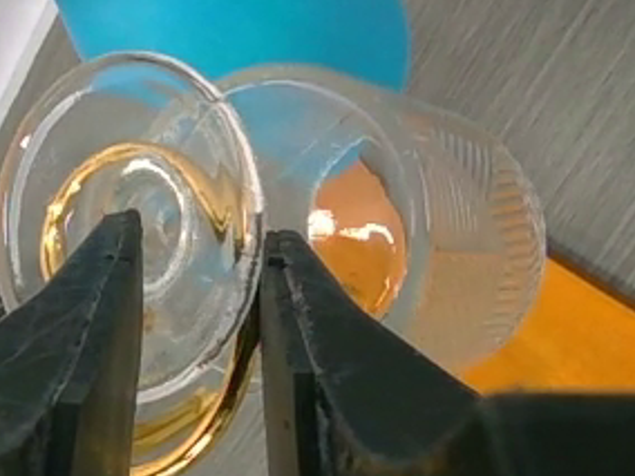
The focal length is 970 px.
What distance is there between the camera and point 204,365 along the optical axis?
0.454 ft

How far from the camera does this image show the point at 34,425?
73mm

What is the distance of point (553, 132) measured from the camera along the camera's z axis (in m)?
0.470

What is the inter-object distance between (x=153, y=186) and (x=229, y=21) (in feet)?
0.399

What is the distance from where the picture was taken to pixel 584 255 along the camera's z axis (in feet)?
1.519

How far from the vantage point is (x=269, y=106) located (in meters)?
0.171

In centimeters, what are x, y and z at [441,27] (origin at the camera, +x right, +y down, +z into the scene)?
(6.3, -10.9, 50.2)

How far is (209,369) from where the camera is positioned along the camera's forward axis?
5.45 inches

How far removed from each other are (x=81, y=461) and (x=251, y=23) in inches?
7.41

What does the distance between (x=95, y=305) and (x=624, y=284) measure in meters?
0.382

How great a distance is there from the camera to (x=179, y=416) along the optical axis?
14.0cm

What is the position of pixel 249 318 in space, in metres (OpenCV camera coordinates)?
(-0.010, 0.011, 0.140)

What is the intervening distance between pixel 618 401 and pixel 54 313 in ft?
0.253

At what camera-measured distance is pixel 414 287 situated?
0.607ft

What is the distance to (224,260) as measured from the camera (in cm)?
13.9

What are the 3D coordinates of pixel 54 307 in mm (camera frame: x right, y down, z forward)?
(-29, 8, 106)
